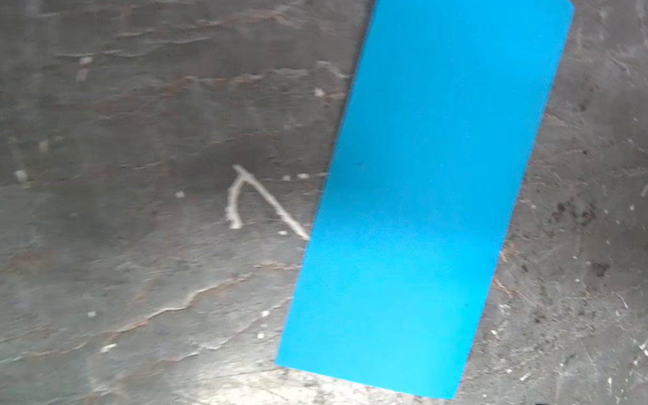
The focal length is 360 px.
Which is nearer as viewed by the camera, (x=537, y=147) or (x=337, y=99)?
(x=337, y=99)

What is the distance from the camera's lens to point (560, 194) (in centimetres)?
19.0

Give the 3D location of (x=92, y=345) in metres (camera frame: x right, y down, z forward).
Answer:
(-0.093, 0.054, 0.149)

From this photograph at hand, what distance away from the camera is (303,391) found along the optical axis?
16.8 centimetres

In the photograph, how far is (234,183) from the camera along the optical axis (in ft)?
0.511

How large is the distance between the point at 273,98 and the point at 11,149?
3.79 inches

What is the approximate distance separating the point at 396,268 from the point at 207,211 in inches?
3.53

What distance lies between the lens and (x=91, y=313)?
0.148 metres

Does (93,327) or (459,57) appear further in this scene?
(459,57)

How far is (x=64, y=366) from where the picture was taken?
0.147m

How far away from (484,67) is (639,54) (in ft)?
0.334

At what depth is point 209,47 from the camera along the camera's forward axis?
0.151 metres

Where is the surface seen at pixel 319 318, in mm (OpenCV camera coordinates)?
(-1, 51, 167)

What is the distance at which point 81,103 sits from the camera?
14.4cm

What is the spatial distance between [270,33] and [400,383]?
16.5 centimetres

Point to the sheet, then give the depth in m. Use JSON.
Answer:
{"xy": [427, 171], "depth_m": 0.173}

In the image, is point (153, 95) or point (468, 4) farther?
point (468, 4)

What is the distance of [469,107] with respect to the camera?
0.574 feet
